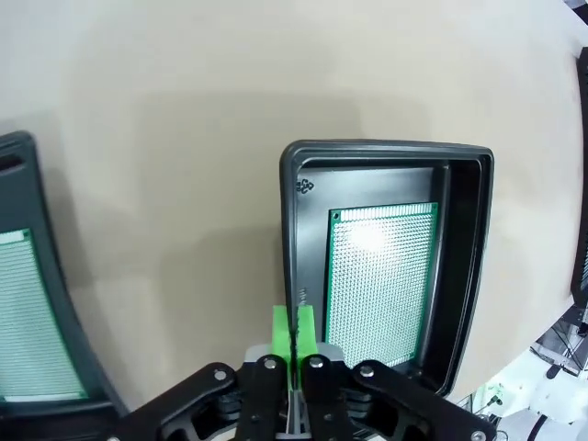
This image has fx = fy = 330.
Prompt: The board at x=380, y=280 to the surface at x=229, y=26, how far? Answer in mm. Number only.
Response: 178

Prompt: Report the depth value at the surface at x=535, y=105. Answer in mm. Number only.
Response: 314

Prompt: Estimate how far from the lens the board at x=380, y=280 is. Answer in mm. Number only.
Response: 188

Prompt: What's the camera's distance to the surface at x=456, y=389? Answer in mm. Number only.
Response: 344

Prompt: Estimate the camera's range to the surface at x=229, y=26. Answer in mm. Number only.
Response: 173

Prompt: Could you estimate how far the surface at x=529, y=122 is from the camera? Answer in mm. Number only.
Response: 312

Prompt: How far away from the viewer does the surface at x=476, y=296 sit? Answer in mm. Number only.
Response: 190

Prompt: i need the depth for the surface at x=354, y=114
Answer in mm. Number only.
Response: 217

